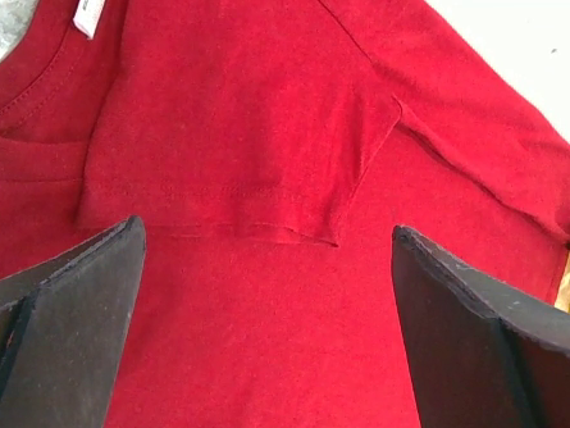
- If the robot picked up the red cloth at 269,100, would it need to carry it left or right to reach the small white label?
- Left.
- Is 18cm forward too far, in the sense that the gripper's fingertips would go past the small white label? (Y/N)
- Y.
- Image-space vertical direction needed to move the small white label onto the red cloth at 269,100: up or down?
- Down.
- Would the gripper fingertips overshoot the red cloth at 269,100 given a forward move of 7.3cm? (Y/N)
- N.
